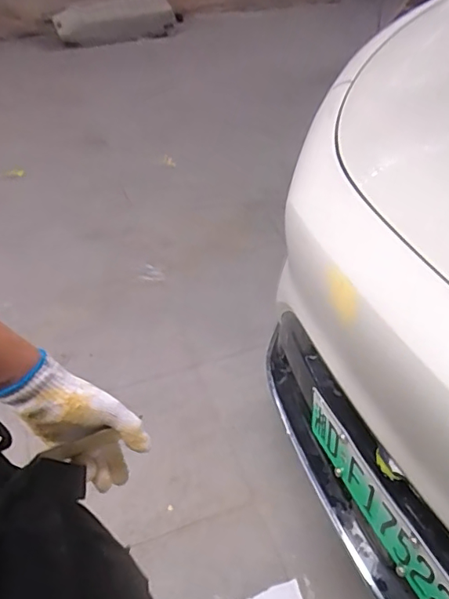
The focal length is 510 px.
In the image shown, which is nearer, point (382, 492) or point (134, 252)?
point (382, 492)

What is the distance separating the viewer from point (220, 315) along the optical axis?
2.037 m

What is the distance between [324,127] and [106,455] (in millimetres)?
712

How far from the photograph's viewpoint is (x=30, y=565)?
0.352 m

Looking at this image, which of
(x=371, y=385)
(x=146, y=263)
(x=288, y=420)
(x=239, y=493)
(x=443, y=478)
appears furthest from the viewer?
(x=146, y=263)

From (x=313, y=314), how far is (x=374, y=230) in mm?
224

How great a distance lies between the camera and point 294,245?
0.976m

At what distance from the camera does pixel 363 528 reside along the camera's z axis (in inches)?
38.21

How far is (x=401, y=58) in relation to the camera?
1121mm

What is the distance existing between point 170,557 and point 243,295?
3.666ft

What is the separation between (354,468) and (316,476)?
262mm

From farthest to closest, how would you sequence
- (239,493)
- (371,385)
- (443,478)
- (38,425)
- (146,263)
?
1. (146,263)
2. (239,493)
3. (371,385)
4. (443,478)
5. (38,425)

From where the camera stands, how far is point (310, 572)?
1207 millimetres

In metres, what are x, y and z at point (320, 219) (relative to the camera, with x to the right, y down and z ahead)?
(0.165, -0.123, 0.874)

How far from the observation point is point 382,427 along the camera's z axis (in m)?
0.755

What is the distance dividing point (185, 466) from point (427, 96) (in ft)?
3.692

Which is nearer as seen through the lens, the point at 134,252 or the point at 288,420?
the point at 288,420

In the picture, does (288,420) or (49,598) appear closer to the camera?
(49,598)

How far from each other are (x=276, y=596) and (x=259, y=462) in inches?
15.23

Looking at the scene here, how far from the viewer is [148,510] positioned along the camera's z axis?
138.4 centimetres

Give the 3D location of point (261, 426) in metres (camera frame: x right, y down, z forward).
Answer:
(0.116, 0.397, 1.537)

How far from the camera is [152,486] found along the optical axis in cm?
145.6

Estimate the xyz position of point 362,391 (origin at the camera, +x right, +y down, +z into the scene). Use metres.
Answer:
(0.226, 0.152, 0.797)
